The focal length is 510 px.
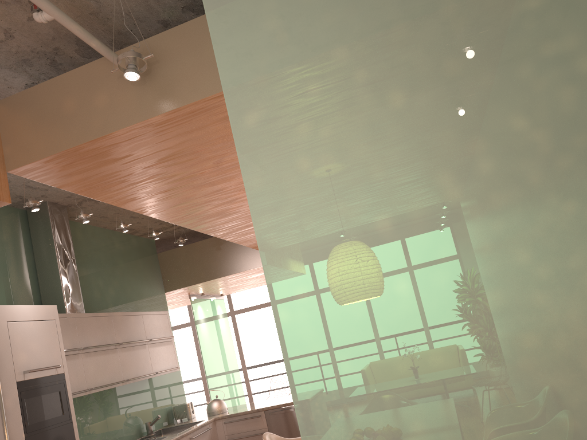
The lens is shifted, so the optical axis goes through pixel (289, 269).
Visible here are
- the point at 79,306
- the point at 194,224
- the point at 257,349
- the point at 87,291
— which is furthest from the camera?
the point at 257,349

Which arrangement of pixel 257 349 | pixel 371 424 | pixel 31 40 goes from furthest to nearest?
pixel 257 349, pixel 31 40, pixel 371 424

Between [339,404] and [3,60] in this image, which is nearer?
[339,404]

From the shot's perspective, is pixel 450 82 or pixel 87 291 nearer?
pixel 450 82

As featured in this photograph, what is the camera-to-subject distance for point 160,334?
19.6 ft

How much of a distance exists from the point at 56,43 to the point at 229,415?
443 cm

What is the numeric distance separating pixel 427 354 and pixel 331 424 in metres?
0.25

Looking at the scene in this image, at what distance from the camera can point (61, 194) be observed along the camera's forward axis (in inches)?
187

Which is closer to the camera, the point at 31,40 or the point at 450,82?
the point at 450,82

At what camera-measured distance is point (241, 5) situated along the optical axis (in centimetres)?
119

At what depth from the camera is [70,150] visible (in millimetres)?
2593

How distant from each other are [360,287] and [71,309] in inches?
170

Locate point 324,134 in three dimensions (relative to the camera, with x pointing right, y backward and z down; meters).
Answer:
(0.08, -1.11, -0.29)

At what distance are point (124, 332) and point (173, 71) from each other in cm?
351

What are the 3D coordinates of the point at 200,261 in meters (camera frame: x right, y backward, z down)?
(-1.24, -7.00, -0.11)

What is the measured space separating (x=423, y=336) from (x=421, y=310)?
53 millimetres

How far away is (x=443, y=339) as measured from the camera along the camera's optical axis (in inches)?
39.9

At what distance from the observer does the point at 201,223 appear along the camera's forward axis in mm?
4585

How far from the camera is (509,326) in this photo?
0.98 metres

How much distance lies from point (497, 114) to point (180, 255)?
251 inches

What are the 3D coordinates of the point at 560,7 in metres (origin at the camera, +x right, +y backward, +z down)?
(0.53, -1.00, -0.52)

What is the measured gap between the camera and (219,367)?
8258mm

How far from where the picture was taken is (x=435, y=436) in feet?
3.30
